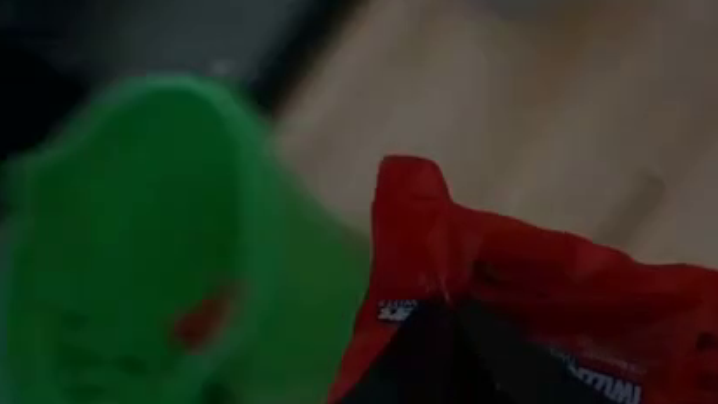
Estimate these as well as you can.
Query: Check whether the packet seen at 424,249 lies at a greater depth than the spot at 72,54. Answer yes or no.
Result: no
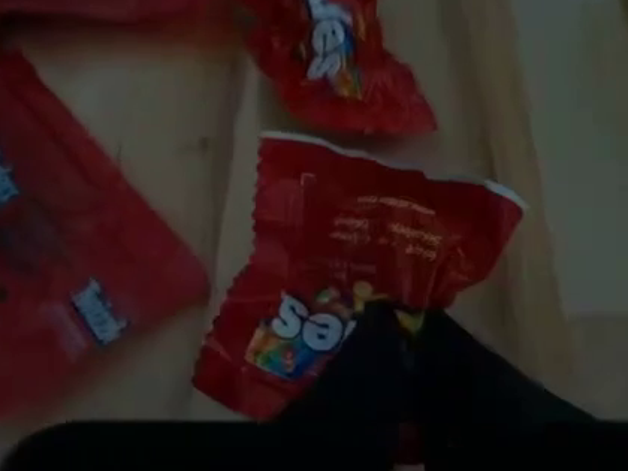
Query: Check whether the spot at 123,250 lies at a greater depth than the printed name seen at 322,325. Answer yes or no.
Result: yes
